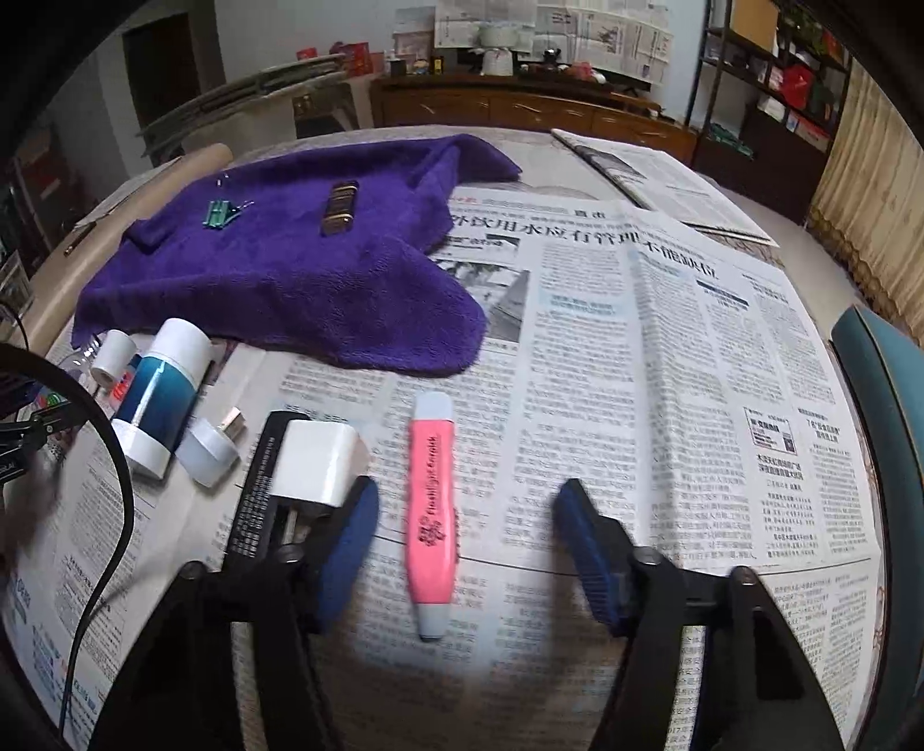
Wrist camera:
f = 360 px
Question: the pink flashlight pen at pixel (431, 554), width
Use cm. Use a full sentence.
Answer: From the image, the width of the pink flashlight pen at pixel (431, 554) is estimated at 1.6 centimetres.

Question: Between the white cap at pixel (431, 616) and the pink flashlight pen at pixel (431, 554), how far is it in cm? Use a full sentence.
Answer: The segment joining the pink flashlight pen at pixel (431, 554) and the white cap at pixel (431, 616) has a length of 2.1 centimetres.

